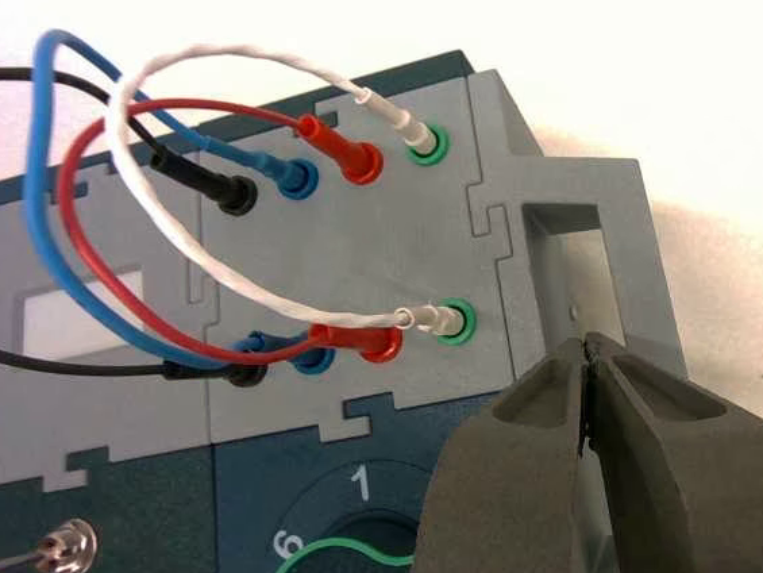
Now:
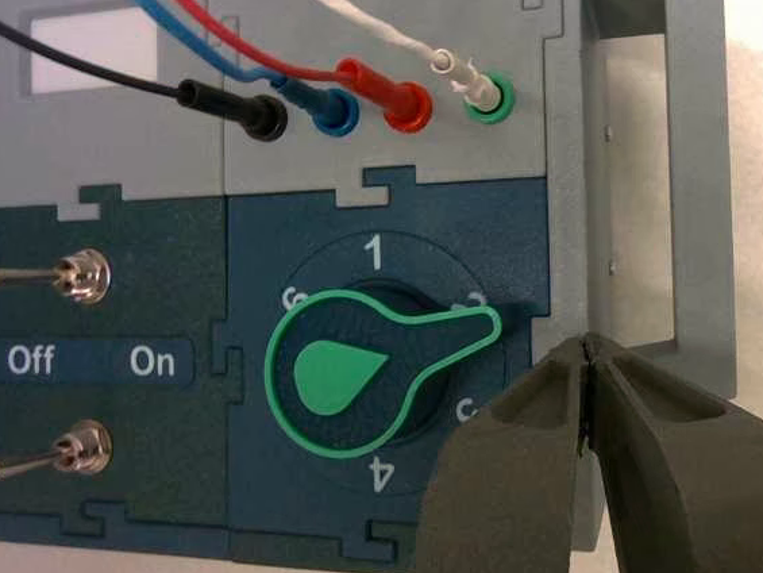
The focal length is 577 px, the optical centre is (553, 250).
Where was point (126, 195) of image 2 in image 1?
[113, 456]
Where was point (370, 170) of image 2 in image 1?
[350, 402]
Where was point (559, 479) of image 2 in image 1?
on the gripper
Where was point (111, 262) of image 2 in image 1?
[97, 530]
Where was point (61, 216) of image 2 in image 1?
[47, 488]
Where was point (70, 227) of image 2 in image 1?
[56, 498]
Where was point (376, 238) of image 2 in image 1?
[361, 468]
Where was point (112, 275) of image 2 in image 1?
[99, 543]
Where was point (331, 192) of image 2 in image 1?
[314, 428]
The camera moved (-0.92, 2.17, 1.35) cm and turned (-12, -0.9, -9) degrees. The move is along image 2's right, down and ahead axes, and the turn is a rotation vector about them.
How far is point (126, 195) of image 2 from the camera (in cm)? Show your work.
Same point in image 1: (113, 456)
Lens distortion: small
Corrected for the turn = (113, 456) rotated by (12, 0.9, 9) degrees = (127, 261)
Disparity in y = 261 − 195 = 66 px
Pixels from centre = 261 − 250 = 11 px
Depth = (focal length × move down − pixels from centre × move ahead) / disparity = (577 × 2.17 − 11 × 1.35) / 66 = (1252.09 − 14.85) / 66 = 1237.24 / 66 = 18.7 cm
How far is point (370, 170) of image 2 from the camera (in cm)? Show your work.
Same point in image 1: (350, 402)
Lens distortion: small
Corrected for the turn = (350, 402) rotated by (12, 0.9, 9) degrees = (354, 246)
Disparity in y = 246 − 170 = 76 px
Pixels from centre = 246 − 250 = -4 px
Depth = (focal length × move down − pixels from centre × move ahead) / disparity = (577 × 2.17 − (-4) × 1.35) / 76 = (1252.09 − (-5.4)) / 76 = 1257.49 / 76 = 16.5 cm
